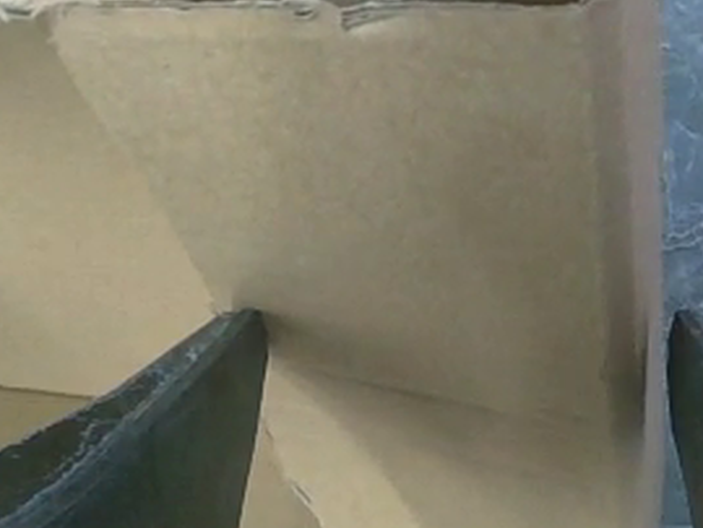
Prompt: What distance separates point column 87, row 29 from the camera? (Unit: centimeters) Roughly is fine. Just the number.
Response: 11

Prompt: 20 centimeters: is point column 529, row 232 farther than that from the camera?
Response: no

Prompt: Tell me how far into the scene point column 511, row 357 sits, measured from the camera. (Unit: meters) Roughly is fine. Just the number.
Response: 0.13

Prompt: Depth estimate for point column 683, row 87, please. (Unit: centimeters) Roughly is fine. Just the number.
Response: 27

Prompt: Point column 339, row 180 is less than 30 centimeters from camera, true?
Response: yes

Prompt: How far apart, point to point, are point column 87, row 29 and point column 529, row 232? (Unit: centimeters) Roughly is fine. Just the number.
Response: 5

